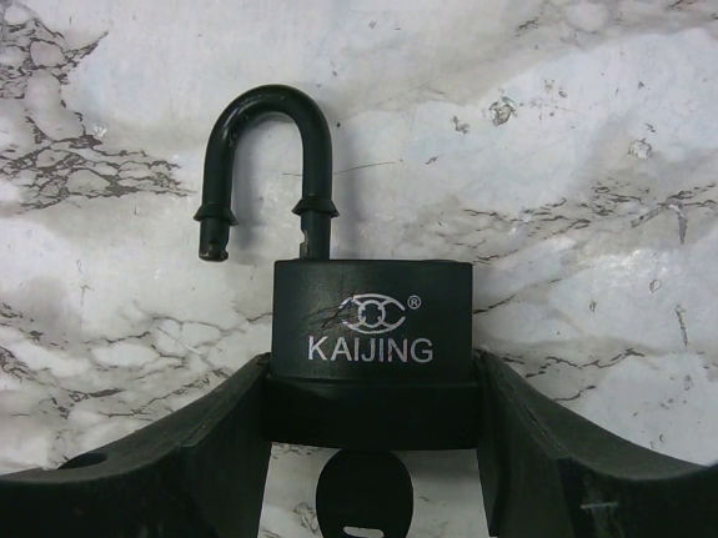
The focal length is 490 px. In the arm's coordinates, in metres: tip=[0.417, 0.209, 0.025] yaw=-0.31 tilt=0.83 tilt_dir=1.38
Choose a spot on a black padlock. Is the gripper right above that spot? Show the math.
Black padlock: pixel (371, 377)
Going straight down, the gripper lands at: (382, 367)
Error right in the picture ≈ 0.001 m
Error up in the picture ≈ 0.000 m
Picture right, in the arm's axes = (cos(yaw), sin(yaw)) = (cos(-0.31), sin(-0.31)) = (0.952, -0.305)
Picture up, in the arm's axes = (-sin(yaw), cos(yaw)) = (0.305, 0.952)
Move = error right · picture right + error up · picture up = 0.001 · (0.952, -0.305) + 0.000 · (0.305, 0.952) = (0.001, 0.000) m
Target = tip + move = (0.417, 0.209) + (0.001, 0.000) = (0.418, 0.209) m
Distance to move = √(0.001² + 0.000²) = 0.001 m
Lined up (within 0.02 m)? 0.001 < 0.02, so yes
